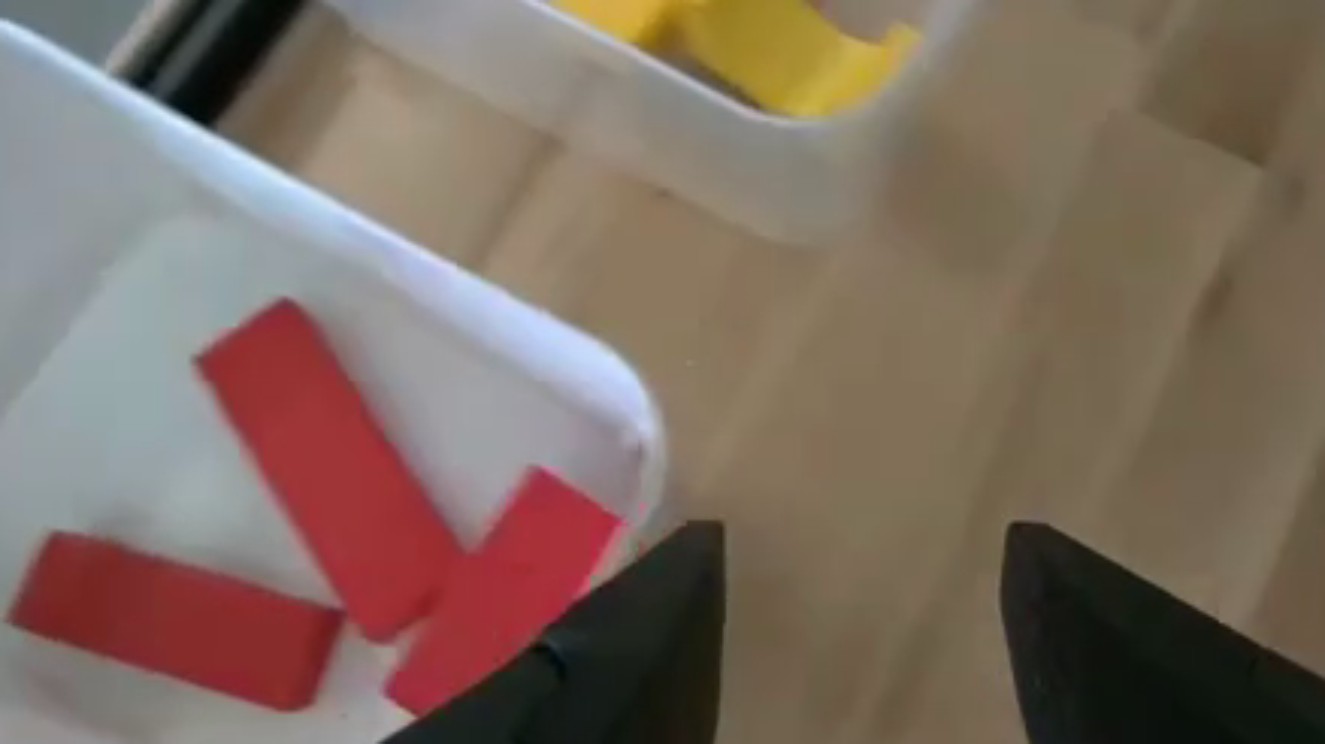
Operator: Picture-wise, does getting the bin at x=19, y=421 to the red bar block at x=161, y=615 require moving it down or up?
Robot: down
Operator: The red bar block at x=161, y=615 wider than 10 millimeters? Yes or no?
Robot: yes
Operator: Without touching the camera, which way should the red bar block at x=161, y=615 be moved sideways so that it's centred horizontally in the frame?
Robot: right
